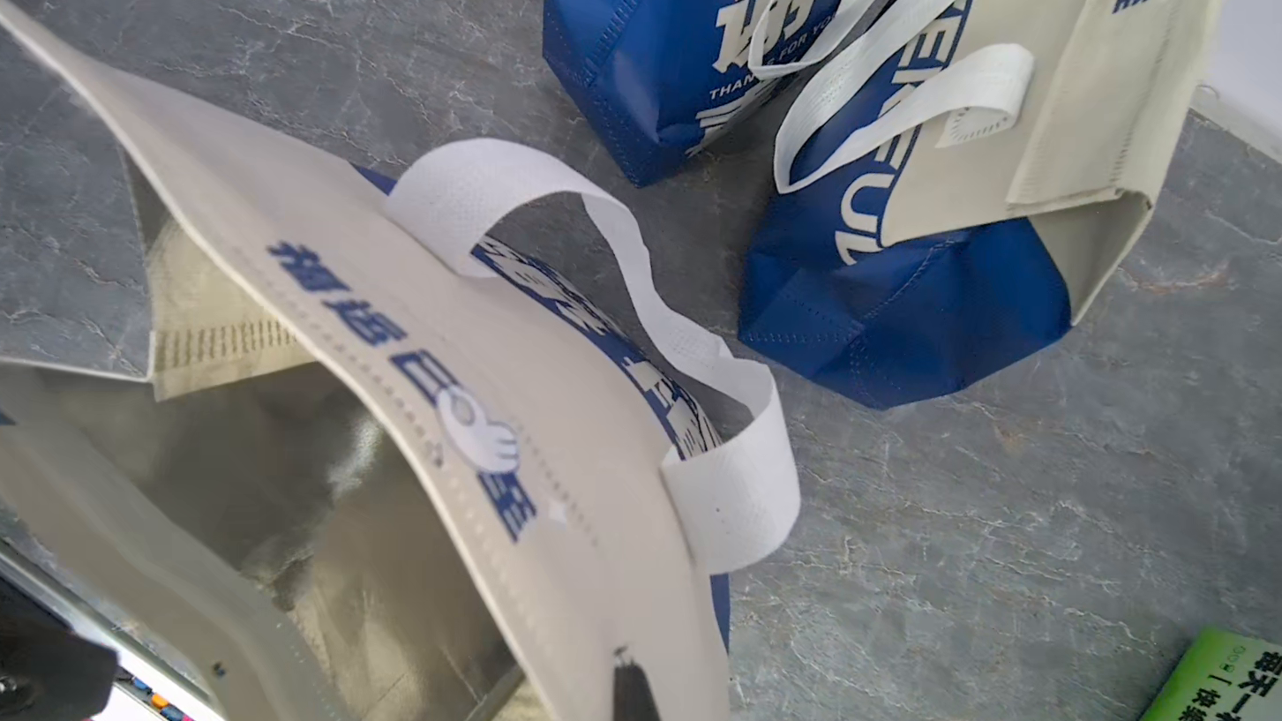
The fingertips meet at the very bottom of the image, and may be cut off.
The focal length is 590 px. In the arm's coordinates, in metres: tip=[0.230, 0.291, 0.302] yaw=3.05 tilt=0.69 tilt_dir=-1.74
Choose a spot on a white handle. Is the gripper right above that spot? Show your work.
White handle: at (521, 172)
Spot straight below the gripper: (573, 564)
Offset right in the image ≈ -0.020 m
Offset up in the image ≈ 0.105 m
Image right, in the arm's axes = (cos(yaw), sin(yaw)) = (cos(3.05), sin(3.05)) = (-0.996, 0.091)
Image up, in the arm's axes = (-sin(yaw), cos(yaw)) = (-0.091, -0.996)
Move = offset right × image right + offset up × image up = -0.020 × (-0.996, 0.091) + 0.105 × (-0.091, -0.996) = (0.010, -0.106) m
New position = tip + move = (0.230, 0.291) + (0.010, -0.106) = (0.240, 0.185) m
Length of the move = √(0.010² + (-0.106)²) = 0.106 m
Lined up (within 0.02 m)? 0.106 ≥ 0.02, so no
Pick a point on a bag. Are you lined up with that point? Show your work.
Bag: at (957, 216)
Spot straight below the gripper: (573, 564)
Offset right in the image ≈ 0.127 m
Offset up in the image ≈ 0.124 m
Image right, in the arm's axes = (cos(yaw), sin(yaw)) = (cos(3.05), sin(3.05)) = (-0.996, 0.091)
Image up, in the arm's axes = (-sin(yaw), cos(yaw)) = (-0.091, -0.996)
Move = offset right × image right + offset up × image up = 0.127 × (-0.996, 0.091) + 0.124 × (-0.091, -0.996) = (-0.138, -0.112) m
New position = tip + move = (0.230, 0.291) + (-0.138, -0.112) = (0.092, 0.179) m
Length of the move = √((-0.138)² + (-0.112)²) = 0.178 m
Lined up (within 0.02 m)? 0.178 ≥ 0.02, so no
